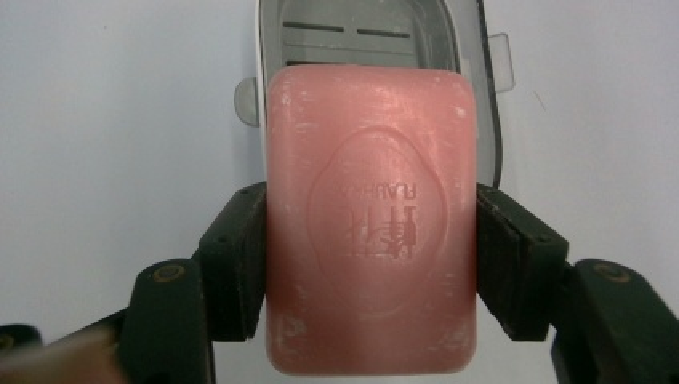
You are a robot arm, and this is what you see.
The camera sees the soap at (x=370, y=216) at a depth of 8.3 cm.
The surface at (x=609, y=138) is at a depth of 18.6 cm.
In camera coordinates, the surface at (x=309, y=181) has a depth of 8.3 cm.
